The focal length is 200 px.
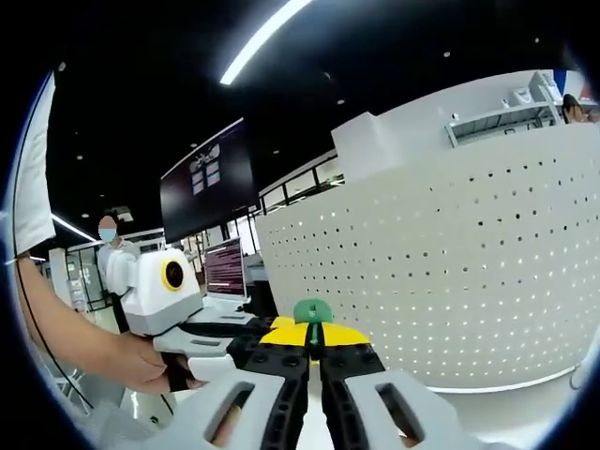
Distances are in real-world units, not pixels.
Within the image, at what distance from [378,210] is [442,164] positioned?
10.6 centimetres

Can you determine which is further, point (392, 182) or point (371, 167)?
point (371, 167)

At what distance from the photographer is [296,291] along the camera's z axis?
40.7cm

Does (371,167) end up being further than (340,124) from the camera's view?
No

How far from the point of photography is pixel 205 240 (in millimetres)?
3832

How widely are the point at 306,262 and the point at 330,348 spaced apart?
0.968 feet

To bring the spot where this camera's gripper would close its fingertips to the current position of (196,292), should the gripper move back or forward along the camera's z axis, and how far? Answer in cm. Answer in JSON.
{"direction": "forward", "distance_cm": 3.1}

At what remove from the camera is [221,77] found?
1.243m

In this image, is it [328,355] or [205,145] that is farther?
[205,145]

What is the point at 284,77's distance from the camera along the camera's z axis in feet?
5.953

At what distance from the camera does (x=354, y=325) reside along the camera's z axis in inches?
12.29

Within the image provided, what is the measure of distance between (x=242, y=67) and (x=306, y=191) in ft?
10.306

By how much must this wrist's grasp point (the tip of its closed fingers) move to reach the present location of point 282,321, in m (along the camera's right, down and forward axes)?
(-0.034, 0.016, 0.017)

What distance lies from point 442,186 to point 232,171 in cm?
62.4

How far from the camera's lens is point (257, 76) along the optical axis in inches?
66.91

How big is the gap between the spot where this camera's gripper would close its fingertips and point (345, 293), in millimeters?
202

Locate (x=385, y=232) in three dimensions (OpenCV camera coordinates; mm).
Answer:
(100, 3, 253)

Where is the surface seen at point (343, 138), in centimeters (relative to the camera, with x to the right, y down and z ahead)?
(51.0, -143.8, 282.2)

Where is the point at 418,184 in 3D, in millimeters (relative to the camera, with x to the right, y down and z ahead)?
(131, -56, 211)

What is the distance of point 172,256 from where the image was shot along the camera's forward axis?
13.9 centimetres

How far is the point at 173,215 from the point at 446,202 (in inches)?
37.98

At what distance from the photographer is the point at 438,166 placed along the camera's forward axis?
18.9 centimetres

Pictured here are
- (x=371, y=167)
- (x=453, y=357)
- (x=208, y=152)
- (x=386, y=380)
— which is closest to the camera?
(x=386, y=380)

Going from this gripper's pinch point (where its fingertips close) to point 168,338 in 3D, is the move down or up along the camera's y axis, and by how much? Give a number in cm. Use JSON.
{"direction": "down", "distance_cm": 2.5}

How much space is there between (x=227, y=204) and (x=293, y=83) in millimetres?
2177

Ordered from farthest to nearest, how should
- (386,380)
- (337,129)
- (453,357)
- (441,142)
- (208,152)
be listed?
(337,129), (441,142), (208,152), (453,357), (386,380)

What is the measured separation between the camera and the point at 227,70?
3.870ft
